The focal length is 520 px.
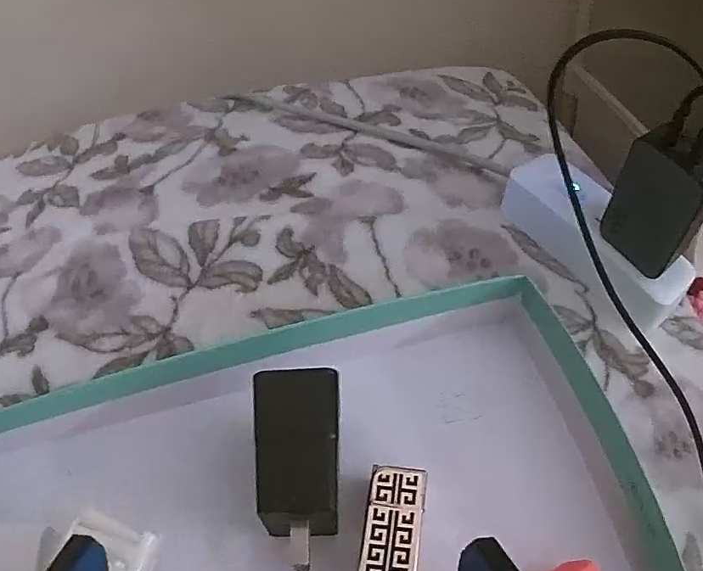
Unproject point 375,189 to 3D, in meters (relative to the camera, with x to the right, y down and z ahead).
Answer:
(0.015, -0.058, 0.311)

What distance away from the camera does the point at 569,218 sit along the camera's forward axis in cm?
26.2

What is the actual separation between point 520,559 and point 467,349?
96mm

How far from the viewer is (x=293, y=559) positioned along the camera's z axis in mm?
148

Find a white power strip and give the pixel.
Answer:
(592,226)

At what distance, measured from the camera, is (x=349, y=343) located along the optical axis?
22.0 centimetres

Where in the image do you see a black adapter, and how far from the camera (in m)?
[664, 200], 0.205 m

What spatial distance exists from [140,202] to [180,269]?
0.248 feet

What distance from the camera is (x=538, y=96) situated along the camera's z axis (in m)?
0.51

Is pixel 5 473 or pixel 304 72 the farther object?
pixel 304 72

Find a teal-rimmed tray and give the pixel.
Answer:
[575,344]

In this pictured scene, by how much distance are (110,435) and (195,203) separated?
157 mm

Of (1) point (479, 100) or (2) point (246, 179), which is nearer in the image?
(2) point (246, 179)

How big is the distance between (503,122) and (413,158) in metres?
0.10

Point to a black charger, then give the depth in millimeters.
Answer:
[296, 455], 158 millimeters

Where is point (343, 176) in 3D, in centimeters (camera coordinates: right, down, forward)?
(-0.4, -6.7, 31.9)

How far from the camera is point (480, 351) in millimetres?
232

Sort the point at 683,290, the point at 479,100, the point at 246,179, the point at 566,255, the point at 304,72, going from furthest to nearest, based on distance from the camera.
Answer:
the point at 304,72 > the point at 479,100 > the point at 246,179 > the point at 566,255 > the point at 683,290

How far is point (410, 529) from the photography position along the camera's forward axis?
0.535 feet

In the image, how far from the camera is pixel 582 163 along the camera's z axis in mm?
348

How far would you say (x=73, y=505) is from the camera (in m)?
0.18
